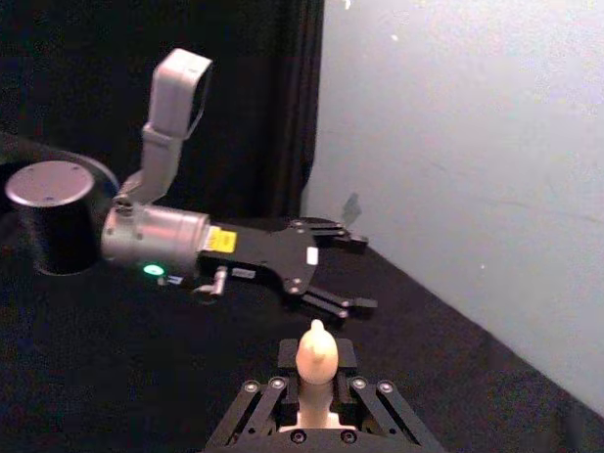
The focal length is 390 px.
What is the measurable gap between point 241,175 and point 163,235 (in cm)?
67.0

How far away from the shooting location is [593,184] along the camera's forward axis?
38.4 cm

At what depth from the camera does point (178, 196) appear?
0.918 meters

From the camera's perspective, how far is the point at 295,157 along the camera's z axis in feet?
3.073

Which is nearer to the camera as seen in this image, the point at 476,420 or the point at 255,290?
the point at 476,420

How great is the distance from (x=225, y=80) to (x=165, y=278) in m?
0.661

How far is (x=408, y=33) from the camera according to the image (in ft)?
2.034

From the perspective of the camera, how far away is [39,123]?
772 millimetres

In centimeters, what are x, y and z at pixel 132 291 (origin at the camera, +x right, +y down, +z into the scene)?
(-22.5, 8.6, 50.8)

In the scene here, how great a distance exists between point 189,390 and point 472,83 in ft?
1.644

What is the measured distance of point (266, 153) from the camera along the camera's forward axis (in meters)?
0.961

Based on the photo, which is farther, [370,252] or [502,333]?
[370,252]

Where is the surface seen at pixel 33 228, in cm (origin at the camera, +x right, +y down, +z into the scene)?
(-20.0, 0.1, 28.2)

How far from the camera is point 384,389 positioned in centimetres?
13.1

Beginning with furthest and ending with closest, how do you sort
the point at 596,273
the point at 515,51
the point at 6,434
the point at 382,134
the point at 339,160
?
the point at 339,160
the point at 382,134
the point at 515,51
the point at 596,273
the point at 6,434

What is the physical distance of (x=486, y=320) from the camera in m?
0.504

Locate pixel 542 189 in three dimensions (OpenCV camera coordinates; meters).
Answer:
(0.270, -0.042, 0.432)

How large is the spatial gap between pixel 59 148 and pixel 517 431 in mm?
908

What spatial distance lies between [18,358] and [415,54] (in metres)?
0.650

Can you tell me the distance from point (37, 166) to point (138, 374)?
20.8 centimetres

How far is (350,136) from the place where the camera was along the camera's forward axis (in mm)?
788

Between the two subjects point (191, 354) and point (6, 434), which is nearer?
point (6, 434)

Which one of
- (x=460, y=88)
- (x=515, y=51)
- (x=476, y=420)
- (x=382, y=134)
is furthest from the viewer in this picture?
(x=382, y=134)
